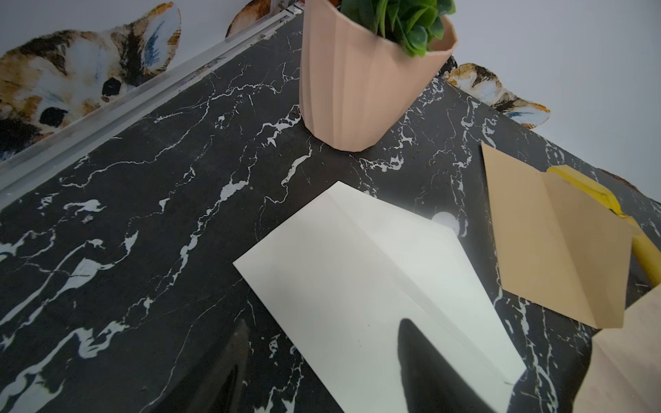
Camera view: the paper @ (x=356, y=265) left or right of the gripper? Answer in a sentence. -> In this image, the paper @ (x=356, y=265) sits on the gripper's right.
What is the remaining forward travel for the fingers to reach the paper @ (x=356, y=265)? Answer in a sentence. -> The paper @ (x=356, y=265) lies ahead of the gripper tips, along the gripper axis, by 3.6in.
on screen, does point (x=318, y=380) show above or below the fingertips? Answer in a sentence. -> Point (x=318, y=380) appears below the fingertips in the image.
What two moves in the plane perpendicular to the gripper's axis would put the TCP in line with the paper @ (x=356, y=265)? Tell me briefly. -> The gripper should go 1.1in to the right and 1.9in down.
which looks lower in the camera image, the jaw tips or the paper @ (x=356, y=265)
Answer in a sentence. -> The jaw tips are lower in the camera image.
